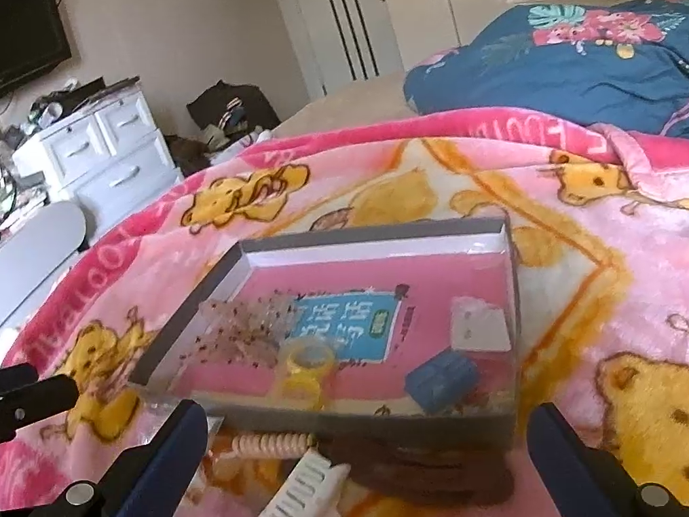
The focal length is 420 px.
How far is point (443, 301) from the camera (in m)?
0.357
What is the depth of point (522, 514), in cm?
19.5
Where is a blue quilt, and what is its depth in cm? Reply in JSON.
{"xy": [666, 69], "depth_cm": 43.3}
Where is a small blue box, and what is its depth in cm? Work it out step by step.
Location: (444, 379)
Opposite edges: (414, 399), (473, 362)
Apparent size = sqrt((473 - 414)^2 + (399 - 362)^2) = 70 px
True size ≈ 4.5 cm
Depth = focal length * true size / apparent size = 420 * 4.5 / 70 = 27.0 cm
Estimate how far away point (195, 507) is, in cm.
21.8
